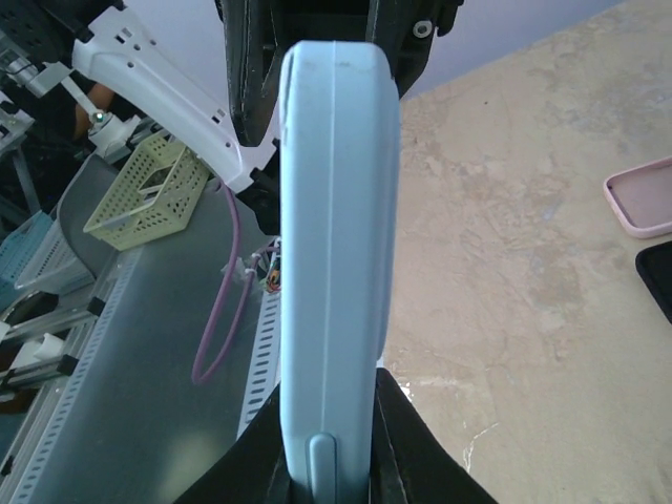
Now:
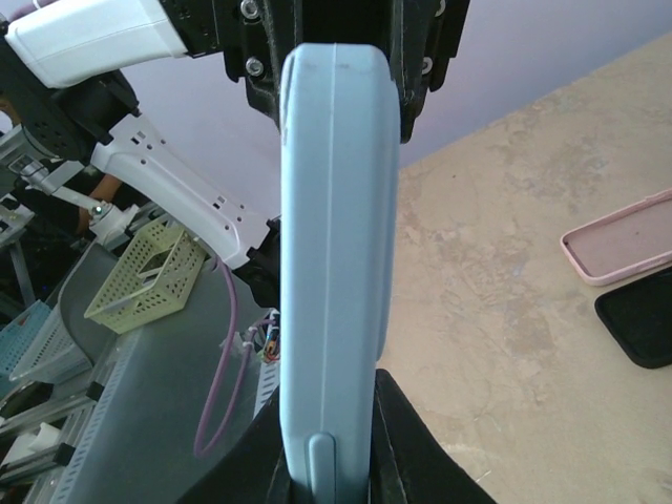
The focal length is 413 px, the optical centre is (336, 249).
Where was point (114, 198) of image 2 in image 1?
[111, 107]
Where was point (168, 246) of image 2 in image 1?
[170, 162]
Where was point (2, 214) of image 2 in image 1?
[2, 118]
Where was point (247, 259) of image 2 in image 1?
[251, 182]
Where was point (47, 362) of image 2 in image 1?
[50, 274]
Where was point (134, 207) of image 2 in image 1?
[136, 118]
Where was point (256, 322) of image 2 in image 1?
[260, 249]
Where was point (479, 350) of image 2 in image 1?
[498, 297]
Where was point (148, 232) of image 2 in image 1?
[149, 146]
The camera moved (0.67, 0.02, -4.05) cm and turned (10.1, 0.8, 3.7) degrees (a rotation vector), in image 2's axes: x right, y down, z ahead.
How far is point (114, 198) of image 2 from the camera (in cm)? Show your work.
Same point in image 1: (111, 107)
Lens distortion: small
Without the rotation = (111, 107) rotated by (-10.1, -0.8, -3.7) degrees = (107, 198)
Disparity in x = 107 − 114 = -7 px, too small to triangulate
Depth ≈ 147.7 cm
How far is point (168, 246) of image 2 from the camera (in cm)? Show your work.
Same point in image 1: (170, 162)
Lens distortion: small
Without the rotation = (170, 162) rotated by (-10.1, -0.8, -3.7) degrees = (164, 247)
Disparity in x = 164 − 168 = -4 px, too small to triangulate
Depth ≈ 102.2 cm
